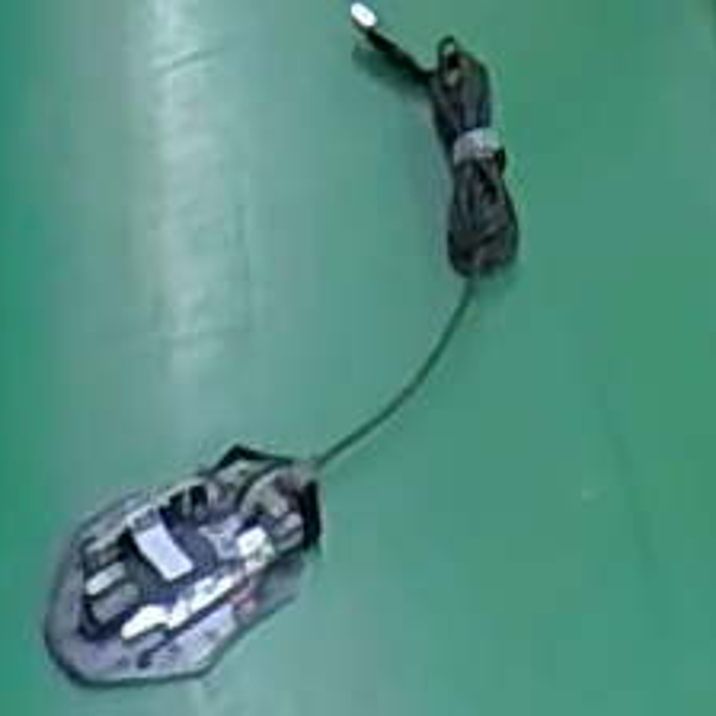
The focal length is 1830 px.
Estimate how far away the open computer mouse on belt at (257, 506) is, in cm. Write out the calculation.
Edge pixels: (457, 38), (114, 689)
Physical size ≈ 30.4 cm
Size in pixels = √((457 - 114)² + (689 - 38)²) = 736 px
Distance = focal length · physical size / size in pixels = 1830 · 30.4 / 736 = 75.6 cm
